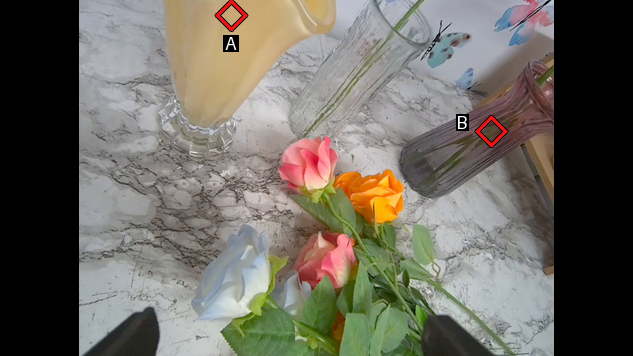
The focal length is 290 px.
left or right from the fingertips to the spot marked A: left
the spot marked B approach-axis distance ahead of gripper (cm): 28.8
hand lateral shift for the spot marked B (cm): right: 26.2
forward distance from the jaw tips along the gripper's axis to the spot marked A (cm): 12.4
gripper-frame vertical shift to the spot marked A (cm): up: 8.5
